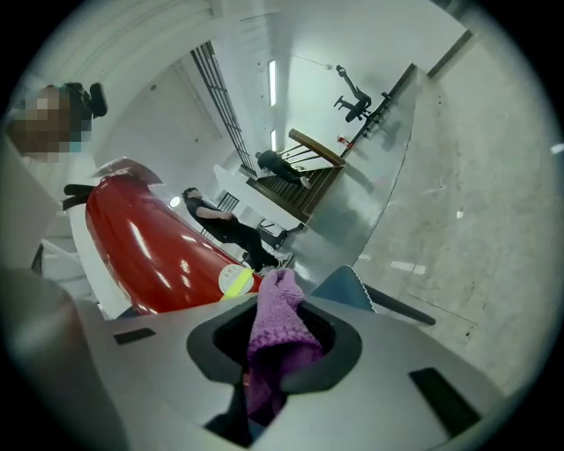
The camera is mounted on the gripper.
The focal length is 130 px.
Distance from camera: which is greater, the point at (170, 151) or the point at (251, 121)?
the point at (170, 151)
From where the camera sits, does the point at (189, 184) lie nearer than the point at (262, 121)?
no
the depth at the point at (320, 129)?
~2.9 m
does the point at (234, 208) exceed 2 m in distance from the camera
yes
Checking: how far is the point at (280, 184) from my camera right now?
~3.7 m
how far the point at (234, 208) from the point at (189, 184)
~2.7 m
